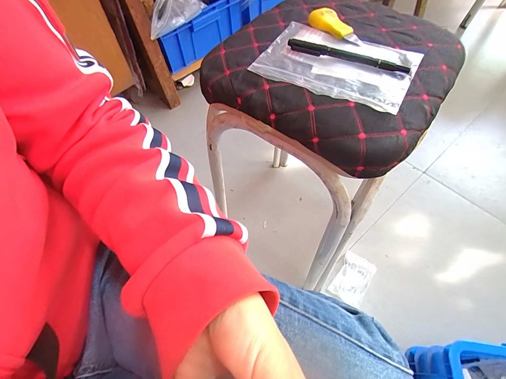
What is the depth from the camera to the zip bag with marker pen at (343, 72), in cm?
30.8
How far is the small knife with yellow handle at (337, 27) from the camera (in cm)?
34.3
